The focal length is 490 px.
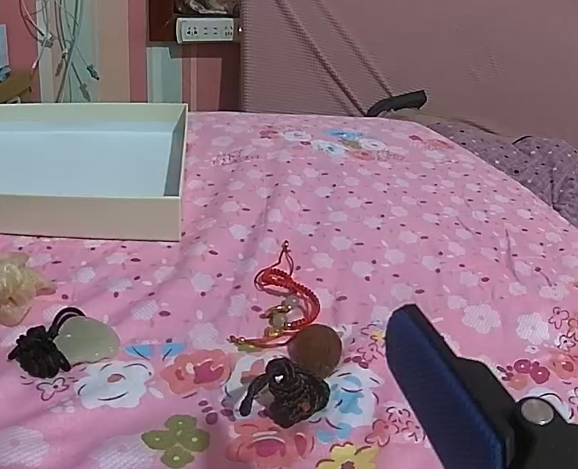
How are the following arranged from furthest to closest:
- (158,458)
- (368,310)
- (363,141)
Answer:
1. (363,141)
2. (368,310)
3. (158,458)

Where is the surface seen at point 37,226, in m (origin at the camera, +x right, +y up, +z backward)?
(-0.174, 0.002, -0.306)

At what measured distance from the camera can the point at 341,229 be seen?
36.3 cm

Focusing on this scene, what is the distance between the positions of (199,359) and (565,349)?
21.3cm

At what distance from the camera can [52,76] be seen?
1.09m

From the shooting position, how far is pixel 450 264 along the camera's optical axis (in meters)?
0.33

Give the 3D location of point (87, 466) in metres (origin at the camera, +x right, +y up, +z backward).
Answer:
(-0.074, -0.095, -0.165)

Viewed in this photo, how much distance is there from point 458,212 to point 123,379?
305 mm

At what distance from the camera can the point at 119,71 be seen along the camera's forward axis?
3.711 feet

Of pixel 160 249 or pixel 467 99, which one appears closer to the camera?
pixel 160 249

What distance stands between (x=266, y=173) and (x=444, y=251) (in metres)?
0.17

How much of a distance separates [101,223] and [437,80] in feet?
3.63

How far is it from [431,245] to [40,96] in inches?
44.44

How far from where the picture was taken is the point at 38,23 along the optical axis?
1.02 metres

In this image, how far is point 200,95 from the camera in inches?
47.86

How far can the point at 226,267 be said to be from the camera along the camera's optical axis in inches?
12.13

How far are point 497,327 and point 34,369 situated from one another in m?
0.26

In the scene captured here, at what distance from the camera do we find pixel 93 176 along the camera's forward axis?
16.06 inches

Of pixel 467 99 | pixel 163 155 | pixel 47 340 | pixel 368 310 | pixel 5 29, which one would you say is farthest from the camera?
pixel 467 99

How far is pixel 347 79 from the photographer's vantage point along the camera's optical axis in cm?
114.0

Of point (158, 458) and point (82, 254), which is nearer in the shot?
point (158, 458)

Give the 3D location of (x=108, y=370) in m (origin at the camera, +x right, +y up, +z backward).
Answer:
(-0.084, -0.068, -0.217)

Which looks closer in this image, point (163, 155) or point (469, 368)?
point (469, 368)
